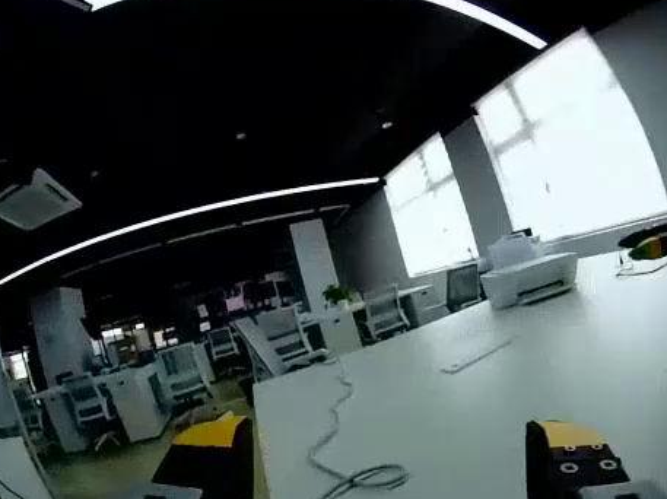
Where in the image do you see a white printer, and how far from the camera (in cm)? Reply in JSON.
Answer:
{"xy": [527, 275], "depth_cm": 107.4}

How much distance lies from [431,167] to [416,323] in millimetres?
2132

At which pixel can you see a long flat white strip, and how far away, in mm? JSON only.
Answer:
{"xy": [476, 356], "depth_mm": 659}

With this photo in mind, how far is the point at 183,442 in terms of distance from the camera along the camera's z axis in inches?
3.26

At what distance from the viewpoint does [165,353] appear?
9.756 feet

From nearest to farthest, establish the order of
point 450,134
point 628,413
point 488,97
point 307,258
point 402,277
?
point 628,413
point 488,97
point 450,134
point 402,277
point 307,258

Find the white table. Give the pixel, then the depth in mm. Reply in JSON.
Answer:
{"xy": [583, 369], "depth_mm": 366}

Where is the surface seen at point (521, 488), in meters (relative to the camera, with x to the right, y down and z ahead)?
(0.181, 0.239, 0.194)

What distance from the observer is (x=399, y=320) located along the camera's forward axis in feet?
11.48

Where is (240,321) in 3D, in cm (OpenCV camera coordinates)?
(-45.8, 33.4, 140.6)

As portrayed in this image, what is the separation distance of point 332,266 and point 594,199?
190.51 inches

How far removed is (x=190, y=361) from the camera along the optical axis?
2995 mm

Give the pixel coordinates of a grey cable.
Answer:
(353,480)

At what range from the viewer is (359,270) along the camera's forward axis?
6.29 metres

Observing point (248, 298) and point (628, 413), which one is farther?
point (248, 298)

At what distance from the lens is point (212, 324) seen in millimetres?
5014

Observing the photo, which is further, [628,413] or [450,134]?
[450,134]

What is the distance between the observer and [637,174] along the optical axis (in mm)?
1498

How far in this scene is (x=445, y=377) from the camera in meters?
0.60

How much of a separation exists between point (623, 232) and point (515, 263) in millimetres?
1536

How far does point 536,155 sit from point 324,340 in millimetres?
2929
